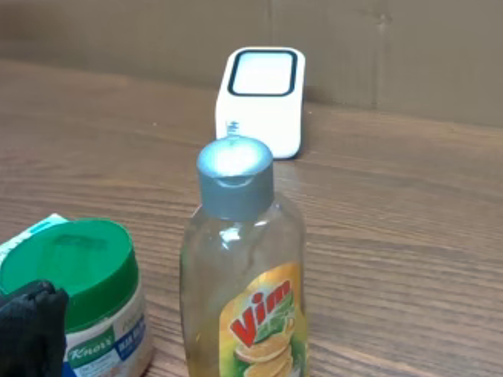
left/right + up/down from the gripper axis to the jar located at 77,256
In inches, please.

5.3 in left; 4.0 in down

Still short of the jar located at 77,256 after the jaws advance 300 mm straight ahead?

No

